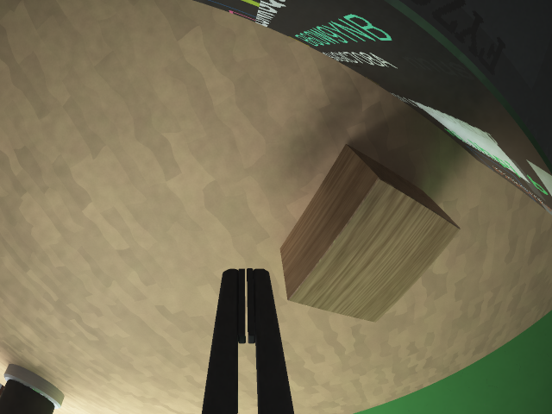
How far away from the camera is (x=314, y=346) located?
0.18m

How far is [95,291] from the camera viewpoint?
142 mm

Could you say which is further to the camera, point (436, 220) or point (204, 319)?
point (204, 319)

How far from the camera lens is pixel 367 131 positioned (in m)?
0.11

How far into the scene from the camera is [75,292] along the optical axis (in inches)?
5.60

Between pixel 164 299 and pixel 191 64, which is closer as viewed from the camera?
pixel 191 64

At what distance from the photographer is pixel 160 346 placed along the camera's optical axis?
0.17 meters

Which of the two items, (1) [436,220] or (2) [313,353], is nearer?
(1) [436,220]

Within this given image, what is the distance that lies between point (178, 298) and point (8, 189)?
11.6 centimetres

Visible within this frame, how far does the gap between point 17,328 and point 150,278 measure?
0.18 meters

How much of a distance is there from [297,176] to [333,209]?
0.91 inches

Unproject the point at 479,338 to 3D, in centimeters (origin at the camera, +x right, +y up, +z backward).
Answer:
(21.7, -13.4, -22.4)

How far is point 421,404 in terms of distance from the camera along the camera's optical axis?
39.9cm

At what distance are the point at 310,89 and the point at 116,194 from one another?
0.305ft

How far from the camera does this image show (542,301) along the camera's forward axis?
0.717 feet

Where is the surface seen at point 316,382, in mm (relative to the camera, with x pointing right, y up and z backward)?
(38, -153, -216)

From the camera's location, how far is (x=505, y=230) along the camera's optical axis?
0.15 m
